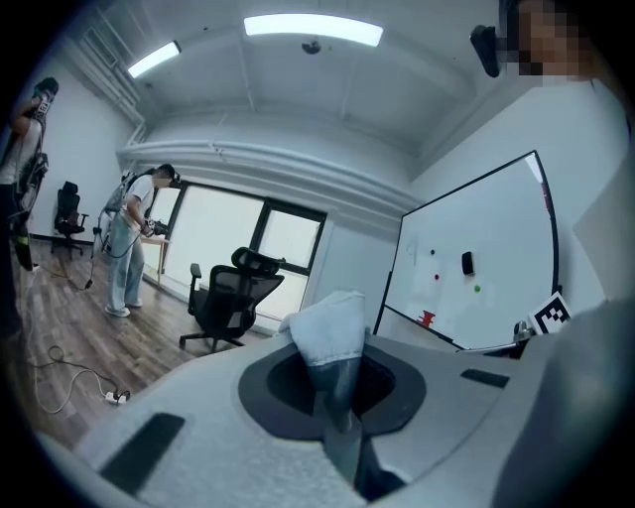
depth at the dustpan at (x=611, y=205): no dustpan visible
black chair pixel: (x=231, y=297)
